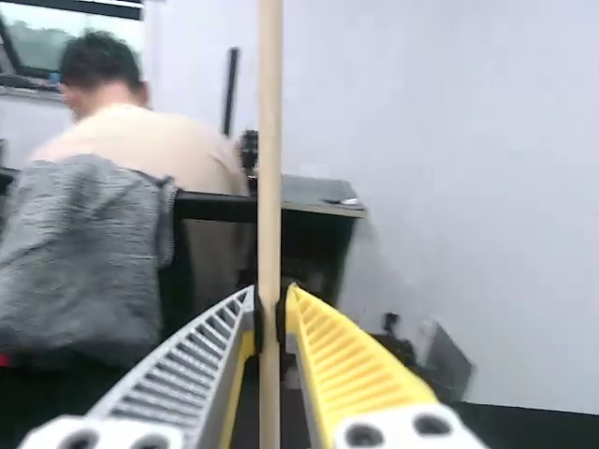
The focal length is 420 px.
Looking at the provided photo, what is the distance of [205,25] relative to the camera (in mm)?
1206

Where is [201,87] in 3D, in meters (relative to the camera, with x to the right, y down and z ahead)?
(-0.259, -0.388, 1.260)

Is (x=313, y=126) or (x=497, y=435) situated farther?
(x=313, y=126)

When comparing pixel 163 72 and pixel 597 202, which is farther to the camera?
pixel 163 72

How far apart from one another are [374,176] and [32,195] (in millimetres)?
1065

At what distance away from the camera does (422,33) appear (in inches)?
49.19

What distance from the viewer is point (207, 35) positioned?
3.981 feet

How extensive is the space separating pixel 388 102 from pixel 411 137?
13.1cm

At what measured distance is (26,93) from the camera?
1.797 meters

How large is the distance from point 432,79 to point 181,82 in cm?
74.9

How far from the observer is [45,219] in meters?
0.464

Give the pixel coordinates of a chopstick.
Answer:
(270, 187)

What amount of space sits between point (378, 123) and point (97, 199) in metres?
1.018

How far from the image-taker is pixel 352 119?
1.336 metres

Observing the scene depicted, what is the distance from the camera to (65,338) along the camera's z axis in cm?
46.9

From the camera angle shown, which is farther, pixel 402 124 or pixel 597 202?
pixel 402 124

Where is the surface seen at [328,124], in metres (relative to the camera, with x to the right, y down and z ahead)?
(0.125, -0.297, 1.342)

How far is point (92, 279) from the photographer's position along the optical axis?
1.611 ft
